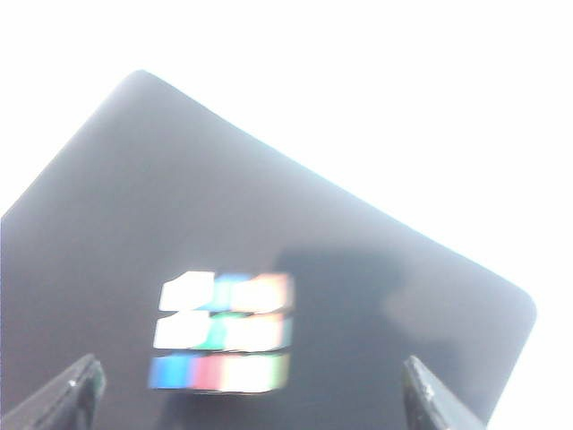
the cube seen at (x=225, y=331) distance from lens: 21.3 centimetres
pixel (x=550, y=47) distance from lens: 32.3 centimetres
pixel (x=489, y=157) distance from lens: 30.1 centimetres
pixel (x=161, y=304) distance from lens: 27.5 centimetres
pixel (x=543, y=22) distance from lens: 32.8 centimetres
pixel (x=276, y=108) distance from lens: 31.7 centimetres
